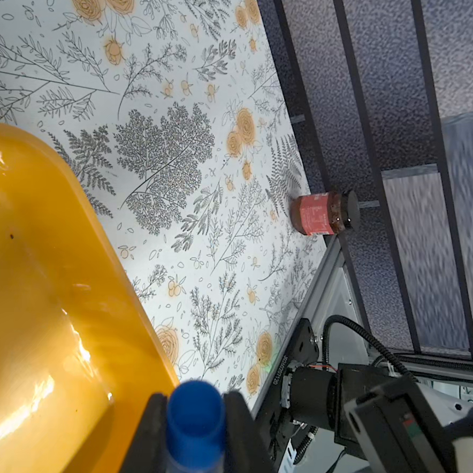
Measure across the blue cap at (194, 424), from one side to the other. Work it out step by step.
Actual size ≈ 1.3 cm
Edges: (166, 424), (224, 426)
Apparent size = sqrt((224 - 166)^2 + (426 - 424)^2) = 58 px
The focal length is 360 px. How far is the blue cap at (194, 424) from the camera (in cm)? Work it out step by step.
Depth = focal length * actual size / apparent size = 360 * 1.3 / 58 = 8.1 cm
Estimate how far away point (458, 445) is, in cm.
13.8
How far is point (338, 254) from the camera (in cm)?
68.6
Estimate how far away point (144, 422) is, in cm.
8.0
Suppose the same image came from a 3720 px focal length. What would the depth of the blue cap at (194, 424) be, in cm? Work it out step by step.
Depth = focal length * actual size / apparent size = 3720 * 1.3 / 58 = 83.4 cm
